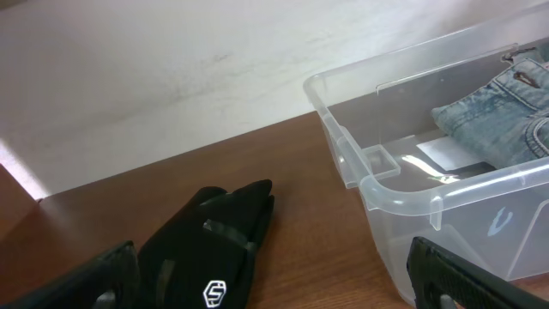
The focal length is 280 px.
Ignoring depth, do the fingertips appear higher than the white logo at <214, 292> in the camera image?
Yes.

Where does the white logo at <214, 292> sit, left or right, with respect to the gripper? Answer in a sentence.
To center on the white logo at <214, 292>, the arm must translate left.

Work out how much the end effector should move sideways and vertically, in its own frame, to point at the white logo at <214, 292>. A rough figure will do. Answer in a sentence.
To line the gripper up with the white logo at <214, 292> in its own frame, it should move 5 centimetres to the left and 15 centimetres down.

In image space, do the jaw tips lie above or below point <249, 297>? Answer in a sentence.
The jaw tips appear above point <249, 297> in the photo.

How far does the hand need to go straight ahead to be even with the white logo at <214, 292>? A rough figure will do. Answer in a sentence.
The remaining forward travel before the fingers are even with the white logo at <214, 292> is 10 centimetres.

